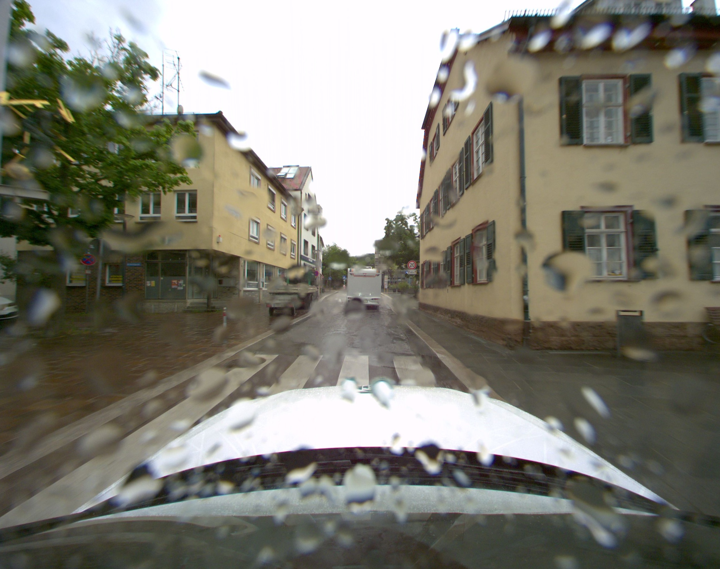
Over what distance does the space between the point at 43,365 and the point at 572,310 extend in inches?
417

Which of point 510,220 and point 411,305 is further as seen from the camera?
point 411,305

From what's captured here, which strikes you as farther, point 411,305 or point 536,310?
point 411,305

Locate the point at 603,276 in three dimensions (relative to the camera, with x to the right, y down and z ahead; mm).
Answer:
(5446, -150, 6155)

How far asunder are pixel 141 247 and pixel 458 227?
16310 mm

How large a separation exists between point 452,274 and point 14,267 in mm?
11317

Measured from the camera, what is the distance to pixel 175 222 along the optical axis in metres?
14.7

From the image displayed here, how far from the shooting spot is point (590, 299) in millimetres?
6036

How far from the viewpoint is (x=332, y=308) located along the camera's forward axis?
1729 centimetres

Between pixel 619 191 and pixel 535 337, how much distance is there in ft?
12.5

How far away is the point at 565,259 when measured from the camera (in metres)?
6.03

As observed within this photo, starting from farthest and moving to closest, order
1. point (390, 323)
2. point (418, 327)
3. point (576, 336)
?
point (390, 323), point (418, 327), point (576, 336)

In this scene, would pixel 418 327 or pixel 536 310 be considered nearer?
pixel 536 310

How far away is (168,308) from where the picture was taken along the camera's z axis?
48.6ft

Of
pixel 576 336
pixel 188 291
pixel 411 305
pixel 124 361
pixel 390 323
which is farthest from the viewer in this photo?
pixel 411 305

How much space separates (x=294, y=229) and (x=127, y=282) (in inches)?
649

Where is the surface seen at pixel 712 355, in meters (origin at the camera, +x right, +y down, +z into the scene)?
(7.30, 1.51, 5.66)

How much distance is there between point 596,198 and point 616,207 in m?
0.52

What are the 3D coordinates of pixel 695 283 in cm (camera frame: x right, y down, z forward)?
(731, 1, 597)

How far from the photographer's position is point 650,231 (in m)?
5.99

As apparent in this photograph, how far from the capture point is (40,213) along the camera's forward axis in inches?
303

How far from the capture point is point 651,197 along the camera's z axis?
6.13m

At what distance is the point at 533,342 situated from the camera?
5.96 metres
